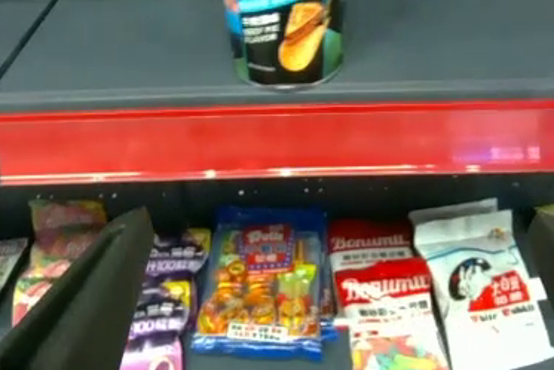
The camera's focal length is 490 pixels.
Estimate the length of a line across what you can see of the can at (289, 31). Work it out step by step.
True size ≈ 6.0 cm
Edges: (229, 31), (342, 31)
Apparent size = 342 − 229 = 113 px
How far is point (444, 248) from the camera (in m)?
0.66
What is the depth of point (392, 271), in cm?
64.6
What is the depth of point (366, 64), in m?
0.28
